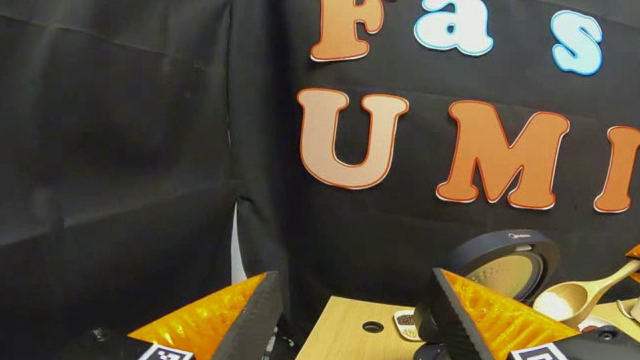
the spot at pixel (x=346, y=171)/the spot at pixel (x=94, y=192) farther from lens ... spot at pixel (x=346, y=171)
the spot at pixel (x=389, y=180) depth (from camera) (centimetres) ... 90
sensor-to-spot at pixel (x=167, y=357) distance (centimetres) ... 7
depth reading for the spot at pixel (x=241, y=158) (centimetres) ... 103
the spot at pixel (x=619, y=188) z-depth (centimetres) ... 69
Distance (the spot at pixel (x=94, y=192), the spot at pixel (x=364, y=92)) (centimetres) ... 75
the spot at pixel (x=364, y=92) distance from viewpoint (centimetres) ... 87
